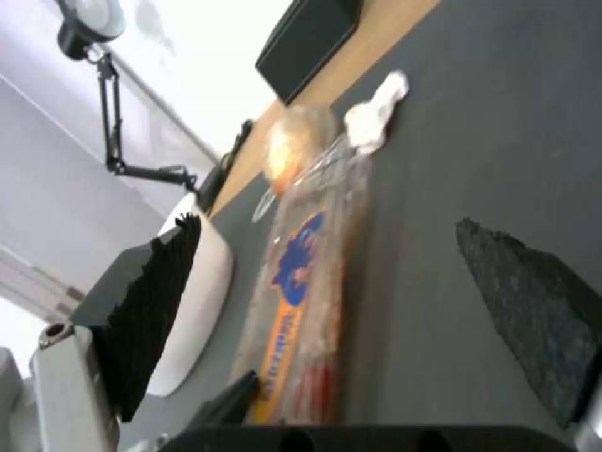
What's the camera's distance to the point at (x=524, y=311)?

I'd say 3.3 inches.

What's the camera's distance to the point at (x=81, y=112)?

I'd say 41.4 inches.

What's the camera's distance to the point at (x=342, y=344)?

I'd say 8.9 inches.

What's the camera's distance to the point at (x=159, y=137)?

I'd say 39.5 inches.

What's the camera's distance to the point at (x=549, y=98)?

I'd say 7.4 inches.

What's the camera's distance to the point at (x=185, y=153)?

I'd say 40.3 inches.

